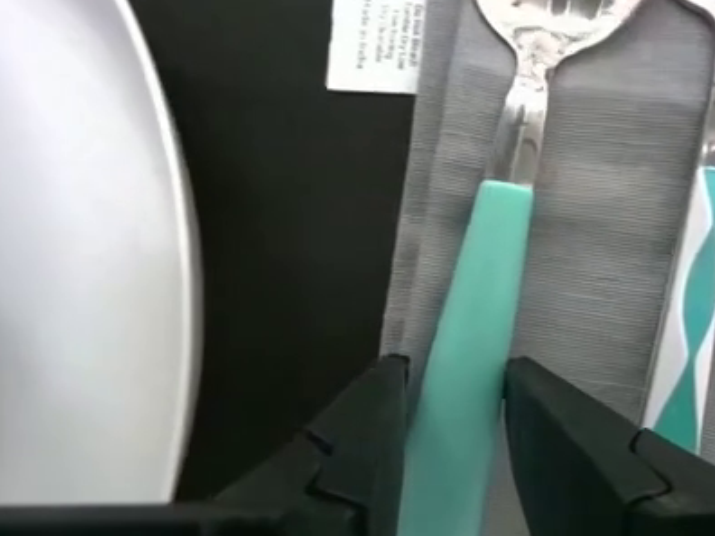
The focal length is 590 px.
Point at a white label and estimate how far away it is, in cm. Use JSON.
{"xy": [380, 4], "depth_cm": 12.9}
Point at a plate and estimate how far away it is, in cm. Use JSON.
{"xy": [6, 138], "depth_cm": 13.8}
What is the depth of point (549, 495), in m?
0.08
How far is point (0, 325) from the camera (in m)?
0.14
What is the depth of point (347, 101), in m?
0.13
